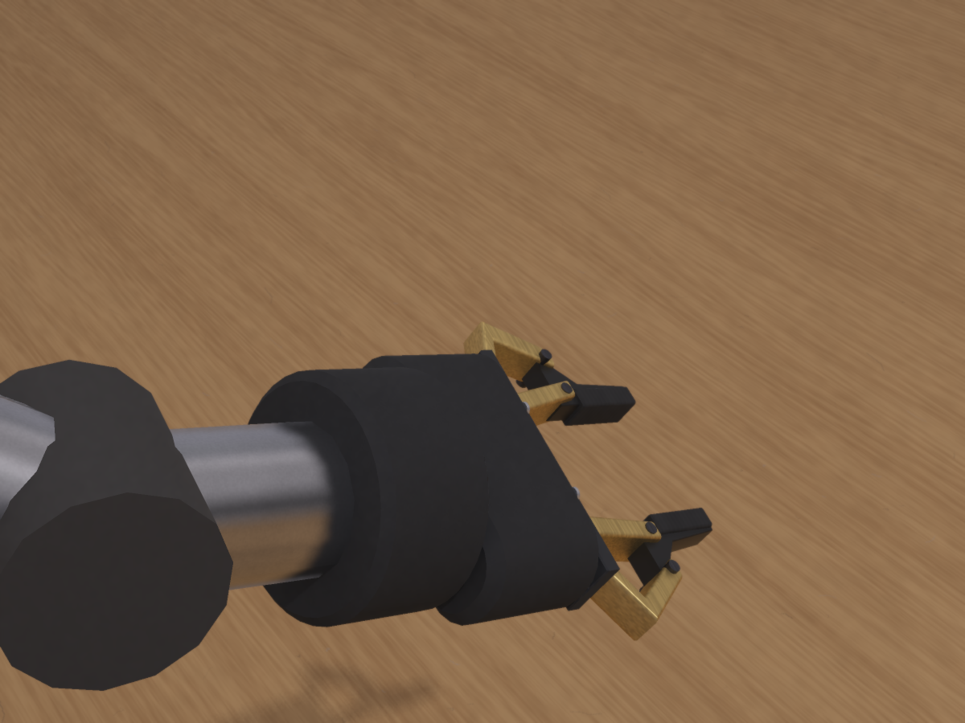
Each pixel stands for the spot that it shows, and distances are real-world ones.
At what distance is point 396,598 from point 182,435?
7.8 cm

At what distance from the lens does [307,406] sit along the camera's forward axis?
462 millimetres

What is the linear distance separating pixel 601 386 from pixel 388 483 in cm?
15.4

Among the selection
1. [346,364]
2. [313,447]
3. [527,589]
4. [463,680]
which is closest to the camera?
[313,447]

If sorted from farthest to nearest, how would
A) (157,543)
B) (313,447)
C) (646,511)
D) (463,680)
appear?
(646,511) > (463,680) > (313,447) > (157,543)

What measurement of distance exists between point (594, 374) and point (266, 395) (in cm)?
76.7

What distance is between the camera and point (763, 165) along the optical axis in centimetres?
154.3

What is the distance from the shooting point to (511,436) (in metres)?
0.504

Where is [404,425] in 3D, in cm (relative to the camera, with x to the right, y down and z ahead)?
(-2.2, 1.8, 45.0)

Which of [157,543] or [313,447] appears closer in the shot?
[157,543]

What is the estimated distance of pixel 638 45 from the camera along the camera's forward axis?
180.4cm

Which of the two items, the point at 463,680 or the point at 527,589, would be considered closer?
the point at 527,589

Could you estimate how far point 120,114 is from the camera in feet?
5.378

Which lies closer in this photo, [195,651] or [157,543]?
[157,543]

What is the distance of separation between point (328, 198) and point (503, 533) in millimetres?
1037

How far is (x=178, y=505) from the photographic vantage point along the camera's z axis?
1.264ft

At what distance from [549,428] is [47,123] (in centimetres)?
72.1

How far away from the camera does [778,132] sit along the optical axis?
5.273ft

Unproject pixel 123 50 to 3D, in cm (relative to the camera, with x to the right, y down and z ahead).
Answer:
(-39.5, -34.3, 178.8)

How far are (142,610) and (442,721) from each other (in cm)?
54.6

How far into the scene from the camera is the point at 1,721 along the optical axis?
0.918m

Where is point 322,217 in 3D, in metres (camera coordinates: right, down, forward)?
(-0.143, -0.129, 1.448)

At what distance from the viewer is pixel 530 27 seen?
6.069ft
